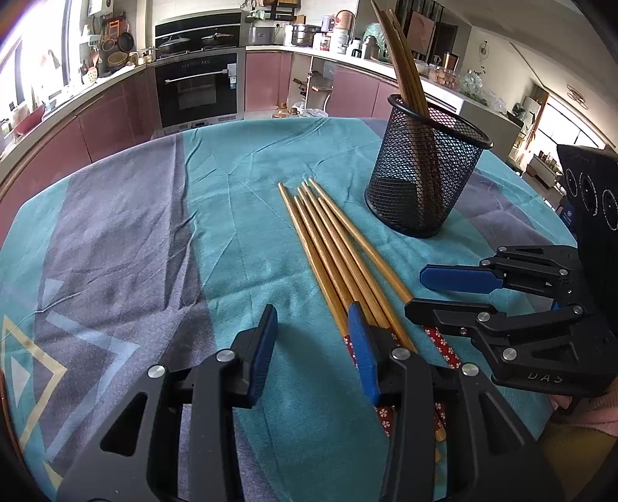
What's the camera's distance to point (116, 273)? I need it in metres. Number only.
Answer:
0.125
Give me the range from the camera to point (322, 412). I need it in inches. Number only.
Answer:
3.8
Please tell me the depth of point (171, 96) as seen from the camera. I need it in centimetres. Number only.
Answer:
151.8
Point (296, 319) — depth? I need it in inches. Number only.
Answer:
5.1
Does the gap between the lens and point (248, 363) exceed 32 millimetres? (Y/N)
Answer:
Y
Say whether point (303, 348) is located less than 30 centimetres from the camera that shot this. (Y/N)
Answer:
Y
